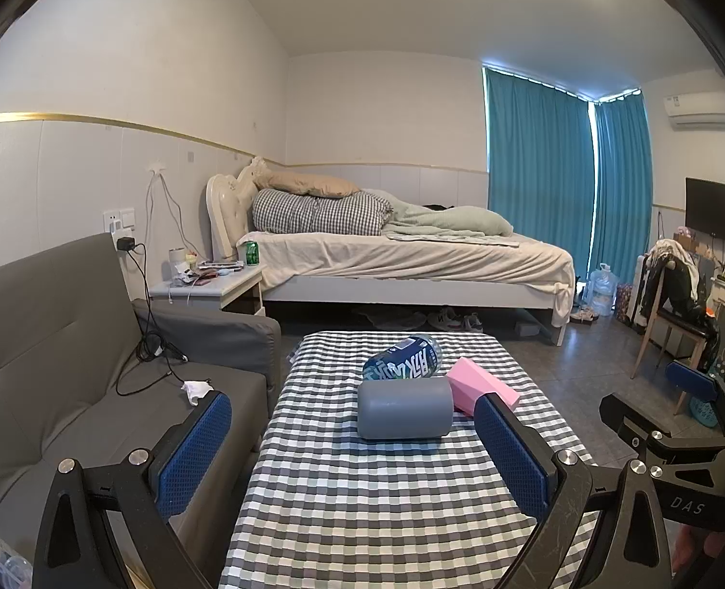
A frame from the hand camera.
If I'm looking through this camera, how far away is the surface at (342,538), in metres? A rough figure will do.
0.2 metres

If I'm looking through this camera, how far away is the surface at (330,198), in metres? A rough figure will do.
1.8 metres

If I'm looking through this camera, how far away is the surface at (486,91), in metres? A rough figure will do.
2.5 metres

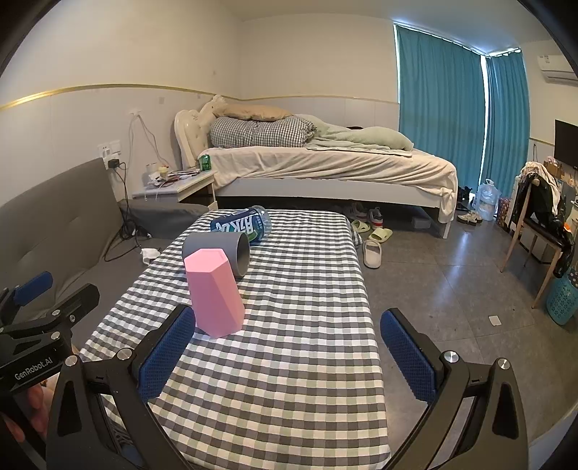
If I'm looking through this camera, how far away is the surface at (413,236), in metres? A rough figure will do.
1.5 metres

If I'm looking through this camera, how far away is the surface at (233,352), in metres? A rough figure will do.
0.2 metres

If I'm looking through this camera, how far away is the surface at (231,70), in metres? A rough figure will do.
2.1 metres

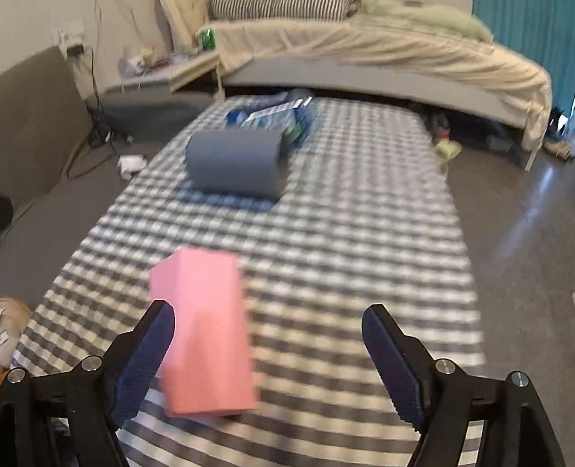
If I'm looking through this camera, how far away is the surface at (200,42), in metres? A rough figure will do.
1.2 metres

If I'm looking through this camera, how far away is the surface at (283,150), in metres? A rough figure will do.
0.3 metres

If I'm looking through this camera, how far away is the surface at (334,295), in metres? A rough figure will do.
0.2 metres

